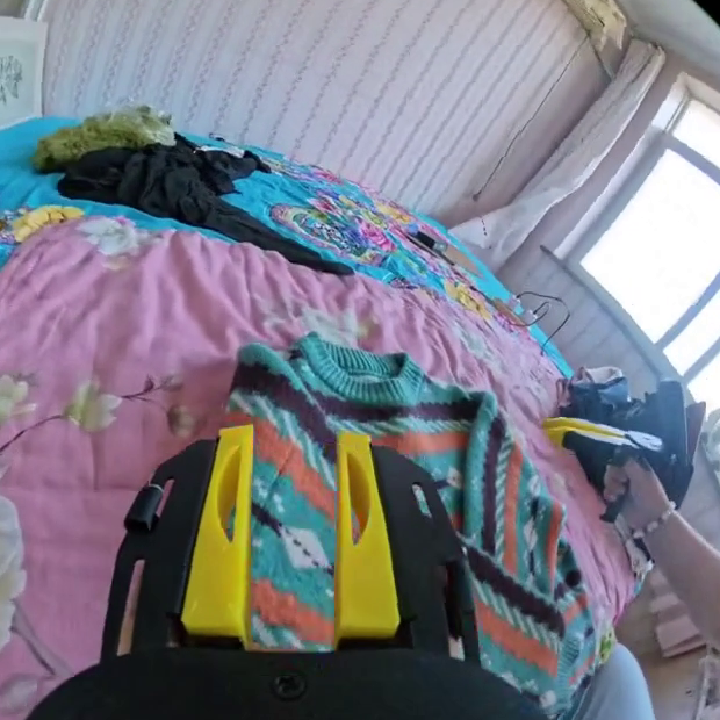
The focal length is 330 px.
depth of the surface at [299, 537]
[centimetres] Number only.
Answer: 22.5
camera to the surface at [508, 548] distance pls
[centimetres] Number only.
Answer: 34.7
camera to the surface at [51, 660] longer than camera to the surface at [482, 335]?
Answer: Nope.
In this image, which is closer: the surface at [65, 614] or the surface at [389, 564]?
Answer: surface at [389, 564]
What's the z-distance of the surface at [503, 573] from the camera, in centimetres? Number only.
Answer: 32.0
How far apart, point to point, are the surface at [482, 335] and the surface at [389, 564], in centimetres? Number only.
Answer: 90.6
